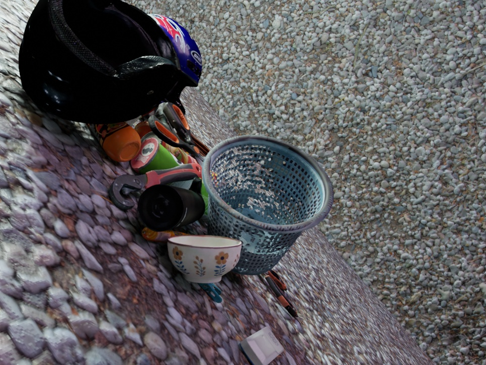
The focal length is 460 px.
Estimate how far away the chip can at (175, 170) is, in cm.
102.6
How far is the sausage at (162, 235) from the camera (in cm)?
75.2
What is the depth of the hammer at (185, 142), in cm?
113.0
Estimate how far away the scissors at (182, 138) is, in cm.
96.5
